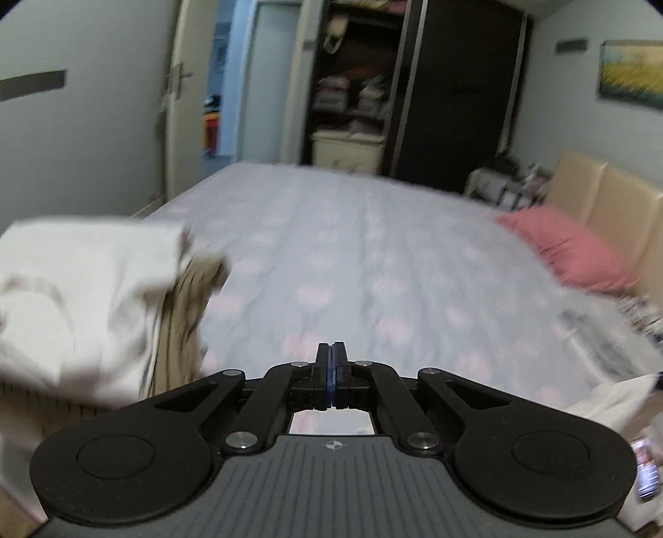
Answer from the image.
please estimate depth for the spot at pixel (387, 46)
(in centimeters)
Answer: It's about 224 centimeters away.
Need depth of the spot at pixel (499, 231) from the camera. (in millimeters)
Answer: It's 1281 millimeters away.
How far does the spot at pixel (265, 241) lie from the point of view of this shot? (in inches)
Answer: It's about 32 inches away.
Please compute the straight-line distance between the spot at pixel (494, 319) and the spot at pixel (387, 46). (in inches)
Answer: Somewhere around 107 inches.
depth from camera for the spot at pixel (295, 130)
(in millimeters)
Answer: Maybe 2368 millimeters.
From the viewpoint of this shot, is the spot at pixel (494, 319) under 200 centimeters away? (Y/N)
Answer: Y
